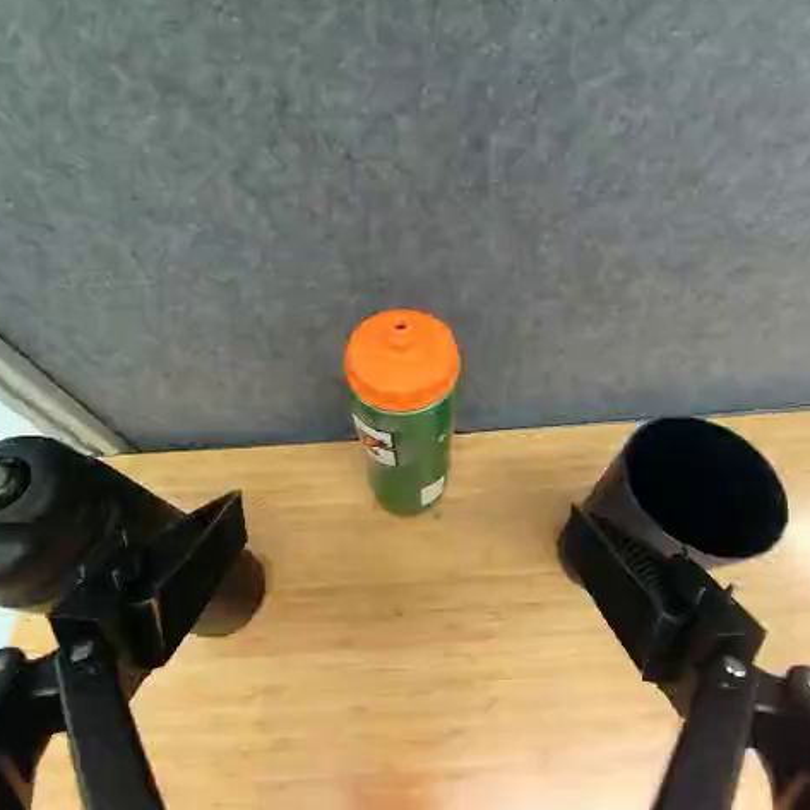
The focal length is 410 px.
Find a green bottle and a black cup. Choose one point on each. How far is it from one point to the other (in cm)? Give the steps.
Green bottle: at (401, 360), depth: about 23.5 cm
Black cup: at (687, 485), depth: about 29.1 cm
Difference across the image: about 22.0 cm
Depth difference = 29.1 - 23.5 = 5.6 cm
Distance = sqrt(difference across the image^2 + depth difference^2) = sqrt(22.0^2 + 5.6^2) = 22.7 cm
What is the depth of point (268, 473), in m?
0.430
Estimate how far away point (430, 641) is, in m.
0.344
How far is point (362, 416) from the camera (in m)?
0.264
